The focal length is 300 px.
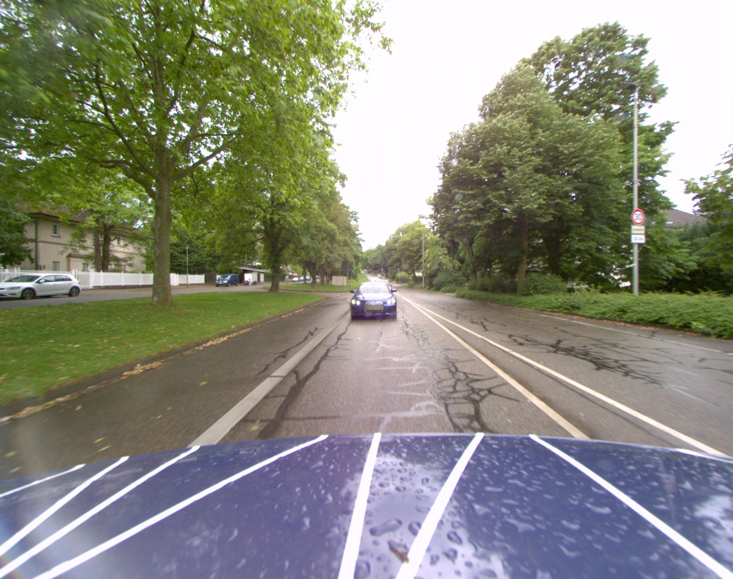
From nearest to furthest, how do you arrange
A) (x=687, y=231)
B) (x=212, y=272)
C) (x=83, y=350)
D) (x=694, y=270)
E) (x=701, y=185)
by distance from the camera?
(x=83, y=350) < (x=701, y=185) < (x=694, y=270) < (x=687, y=231) < (x=212, y=272)

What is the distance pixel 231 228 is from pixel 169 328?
14.8 metres

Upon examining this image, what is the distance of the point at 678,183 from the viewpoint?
1287 cm

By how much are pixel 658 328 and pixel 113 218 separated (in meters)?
36.7

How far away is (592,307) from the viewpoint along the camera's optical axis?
12491mm

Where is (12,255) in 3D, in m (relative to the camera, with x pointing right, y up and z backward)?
(-28.82, 2.78, -25.98)

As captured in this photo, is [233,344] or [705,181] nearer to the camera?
[233,344]

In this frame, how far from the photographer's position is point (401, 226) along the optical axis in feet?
188

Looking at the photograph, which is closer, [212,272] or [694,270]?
[694,270]

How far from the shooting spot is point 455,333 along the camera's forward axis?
29.1 ft

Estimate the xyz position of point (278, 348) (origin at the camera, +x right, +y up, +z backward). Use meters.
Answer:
(-2.25, -1.50, -7.96)

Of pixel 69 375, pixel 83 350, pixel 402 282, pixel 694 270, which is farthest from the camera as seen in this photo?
pixel 402 282

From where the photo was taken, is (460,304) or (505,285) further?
(505,285)

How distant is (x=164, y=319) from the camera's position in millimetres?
10771

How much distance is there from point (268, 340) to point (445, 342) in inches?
200

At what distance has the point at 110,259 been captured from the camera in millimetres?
30240

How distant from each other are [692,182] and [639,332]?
29.2 feet

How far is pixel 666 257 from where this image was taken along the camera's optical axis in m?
18.8

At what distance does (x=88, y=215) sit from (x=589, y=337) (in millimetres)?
38879

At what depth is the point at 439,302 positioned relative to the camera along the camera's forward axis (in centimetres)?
2030

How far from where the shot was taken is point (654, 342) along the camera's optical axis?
9.71 m

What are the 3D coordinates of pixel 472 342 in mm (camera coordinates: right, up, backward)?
(2716, -1337, -7567)

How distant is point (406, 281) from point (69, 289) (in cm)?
6216
